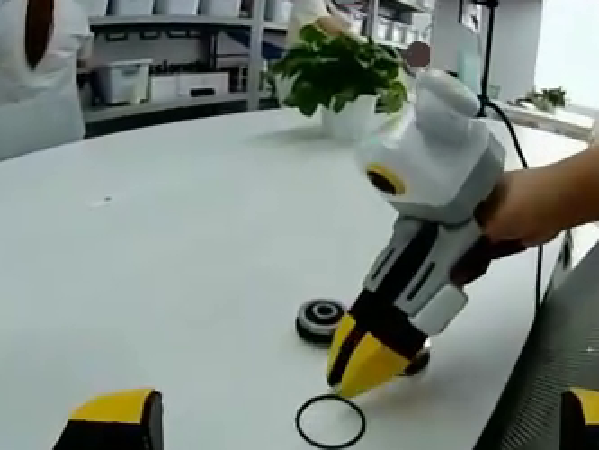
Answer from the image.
**How far back from the lens is the surface at (x=491, y=427)? Tell me briefly.**
It's 21.9 cm away.

**How far off is the surface at (x=416, y=179) from whoever took this picture? Tell me briefly.**
Estimated at 19.8 cm.

**I want to know how far the surface at (x=286, y=186) is from the camera. Tell me briefly.**
The depth is 63.1 cm.

**Which is more close to camera, the surface at (x=187, y=40) or the surface at (x=189, y=357)? Tell me briefly.**
Should be the surface at (x=189, y=357).

**Report the depth value at the surface at (x=339, y=305). Tell me briefly.**
Roughly 30.4 cm.

